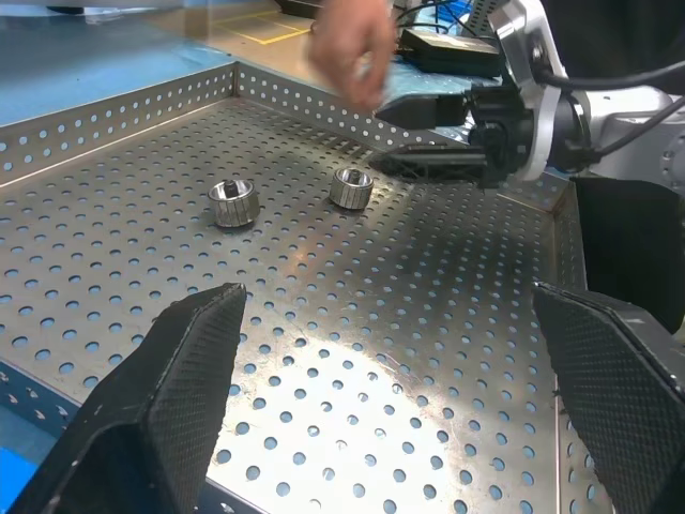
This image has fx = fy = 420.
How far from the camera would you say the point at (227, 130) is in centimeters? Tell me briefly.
Around 43.5 centimeters.
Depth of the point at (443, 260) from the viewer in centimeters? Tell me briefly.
Around 32.8 centimeters.
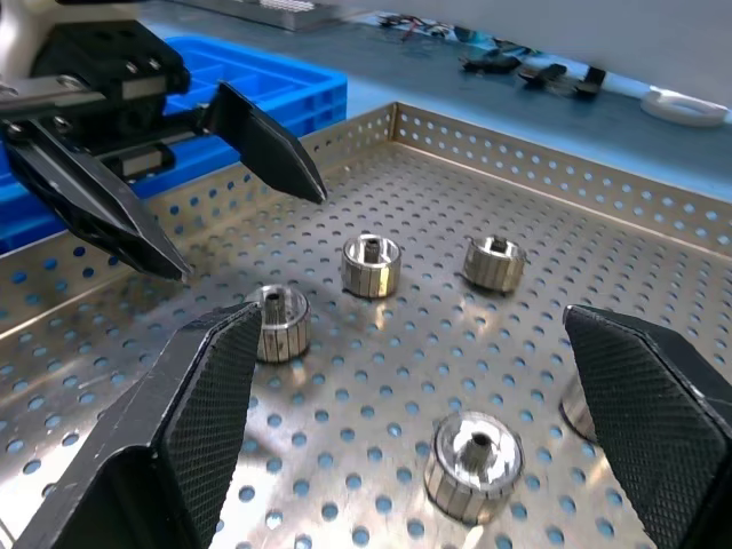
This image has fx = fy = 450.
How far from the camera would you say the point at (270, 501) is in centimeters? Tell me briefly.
Around 18.2 centimeters.
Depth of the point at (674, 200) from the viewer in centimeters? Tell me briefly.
Around 34.2 centimeters.
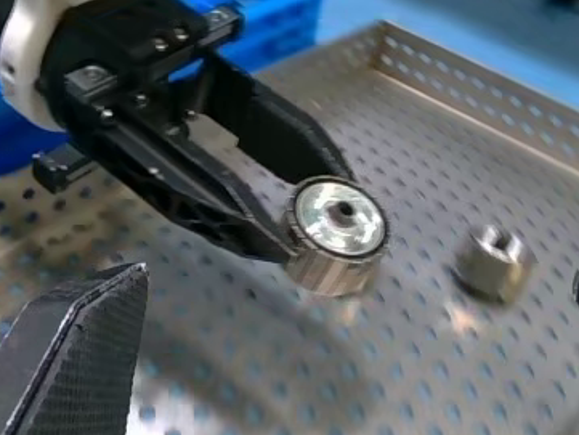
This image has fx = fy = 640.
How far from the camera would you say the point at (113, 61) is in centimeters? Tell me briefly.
Around 21.7 centimeters.
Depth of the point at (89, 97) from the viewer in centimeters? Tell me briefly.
Around 21.3 centimeters.
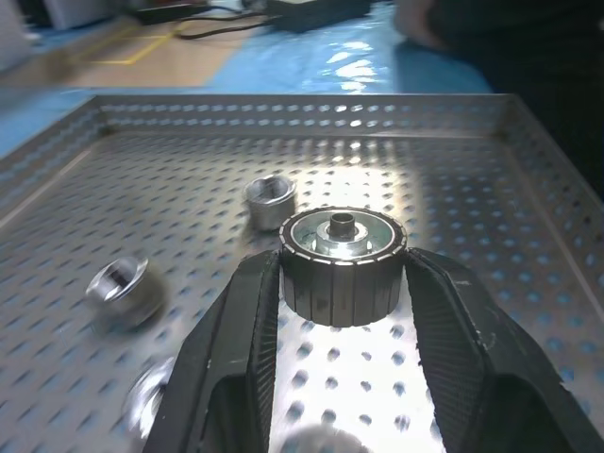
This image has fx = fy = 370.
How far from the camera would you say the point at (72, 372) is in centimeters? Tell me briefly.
Around 18.2 centimeters.
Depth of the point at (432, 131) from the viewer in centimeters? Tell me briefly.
Around 34.7 centimeters.
